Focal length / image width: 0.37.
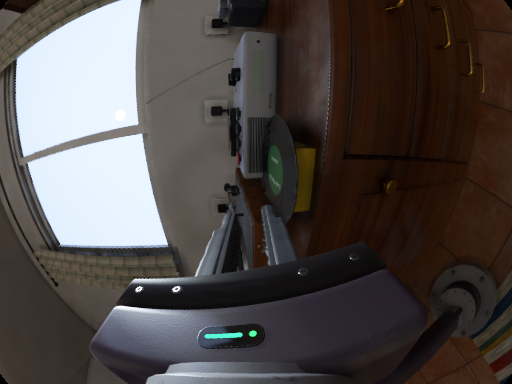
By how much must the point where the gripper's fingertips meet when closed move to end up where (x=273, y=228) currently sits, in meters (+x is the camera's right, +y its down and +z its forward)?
(0.017, -0.003, -0.057)

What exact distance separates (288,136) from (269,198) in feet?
0.467

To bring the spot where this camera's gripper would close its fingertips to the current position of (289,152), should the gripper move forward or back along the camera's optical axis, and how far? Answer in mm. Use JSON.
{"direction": "forward", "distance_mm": 44}

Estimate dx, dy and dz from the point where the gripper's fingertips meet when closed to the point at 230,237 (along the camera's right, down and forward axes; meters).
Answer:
(-0.013, 0.005, -0.052)

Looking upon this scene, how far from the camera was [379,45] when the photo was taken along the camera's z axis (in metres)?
0.167

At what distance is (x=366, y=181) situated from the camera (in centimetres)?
26.1

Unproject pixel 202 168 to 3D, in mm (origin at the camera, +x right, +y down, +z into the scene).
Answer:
(-212, -93, 727)

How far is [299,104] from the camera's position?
0.260 meters

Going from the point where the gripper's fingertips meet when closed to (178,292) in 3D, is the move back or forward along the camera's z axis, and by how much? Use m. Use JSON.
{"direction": "back", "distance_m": 0.121}

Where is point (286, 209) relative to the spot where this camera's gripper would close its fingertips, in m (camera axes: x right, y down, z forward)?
(0.047, -0.004, 0.073)

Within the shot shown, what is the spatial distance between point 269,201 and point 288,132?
15.1cm

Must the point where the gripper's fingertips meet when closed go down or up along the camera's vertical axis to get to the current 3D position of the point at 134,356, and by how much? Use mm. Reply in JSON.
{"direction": "down", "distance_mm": 20}

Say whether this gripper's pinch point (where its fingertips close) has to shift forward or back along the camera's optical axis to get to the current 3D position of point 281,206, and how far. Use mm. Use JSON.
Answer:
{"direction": "forward", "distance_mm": 94}

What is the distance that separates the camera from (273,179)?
306mm

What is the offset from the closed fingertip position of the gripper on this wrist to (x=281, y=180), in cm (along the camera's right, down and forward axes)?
(4.1, -4.4, 8.4)

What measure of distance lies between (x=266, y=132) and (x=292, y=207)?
0.154m

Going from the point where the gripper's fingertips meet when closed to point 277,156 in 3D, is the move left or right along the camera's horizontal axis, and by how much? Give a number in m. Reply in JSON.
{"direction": "right", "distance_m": 0.037}

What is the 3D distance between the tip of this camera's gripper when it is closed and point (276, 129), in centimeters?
14.9

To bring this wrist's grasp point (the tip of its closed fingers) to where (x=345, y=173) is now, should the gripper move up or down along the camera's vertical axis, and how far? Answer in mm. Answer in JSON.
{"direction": "up", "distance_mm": 54}

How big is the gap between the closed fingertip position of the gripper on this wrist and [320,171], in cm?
11.0
